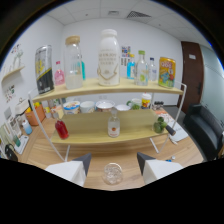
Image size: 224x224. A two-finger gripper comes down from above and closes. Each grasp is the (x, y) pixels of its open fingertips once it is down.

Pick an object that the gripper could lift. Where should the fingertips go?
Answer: [[101, 175], [124, 174]]

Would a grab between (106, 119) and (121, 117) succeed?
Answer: Yes

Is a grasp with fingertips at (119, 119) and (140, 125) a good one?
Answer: No

